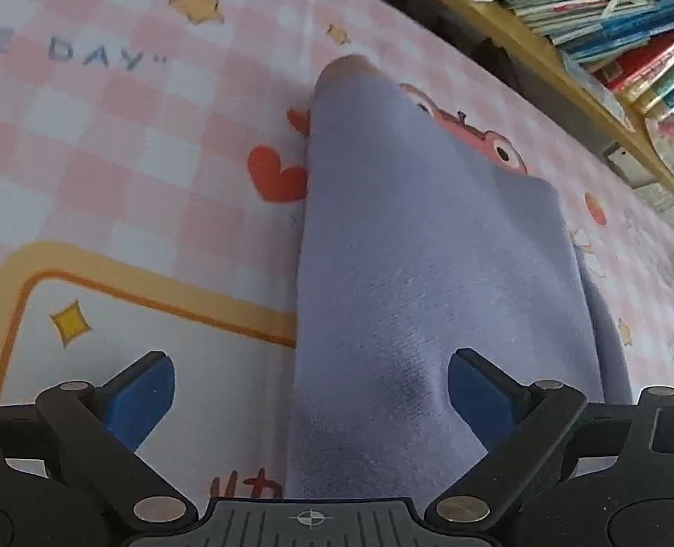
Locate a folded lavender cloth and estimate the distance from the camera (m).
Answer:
(416, 283), 0.182 m

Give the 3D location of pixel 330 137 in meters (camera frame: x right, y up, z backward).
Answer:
(-0.003, 0.061, -0.227)

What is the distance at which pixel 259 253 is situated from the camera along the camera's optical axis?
216mm

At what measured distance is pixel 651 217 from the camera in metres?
0.59

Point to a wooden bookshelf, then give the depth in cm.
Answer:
(510, 24), 47.8 cm

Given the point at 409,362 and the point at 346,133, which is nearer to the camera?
the point at 409,362

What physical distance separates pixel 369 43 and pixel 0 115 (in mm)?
270

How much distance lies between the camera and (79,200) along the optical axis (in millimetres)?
177

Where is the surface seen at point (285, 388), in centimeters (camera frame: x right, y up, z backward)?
(-1.9, -4.4, -19.4)

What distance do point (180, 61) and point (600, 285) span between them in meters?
0.36

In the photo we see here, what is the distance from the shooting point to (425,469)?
14.1 cm

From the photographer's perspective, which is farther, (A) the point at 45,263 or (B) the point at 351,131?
(B) the point at 351,131

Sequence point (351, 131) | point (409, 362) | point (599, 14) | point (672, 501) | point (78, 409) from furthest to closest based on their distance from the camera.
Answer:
1. point (599, 14)
2. point (351, 131)
3. point (409, 362)
4. point (78, 409)
5. point (672, 501)

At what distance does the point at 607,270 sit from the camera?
16.50 inches

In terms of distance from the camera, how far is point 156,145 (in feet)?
0.69

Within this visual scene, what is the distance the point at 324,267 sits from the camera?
18.8cm

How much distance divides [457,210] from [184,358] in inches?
4.90

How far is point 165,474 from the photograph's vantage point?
15.3cm

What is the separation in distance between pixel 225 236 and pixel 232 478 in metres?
0.10
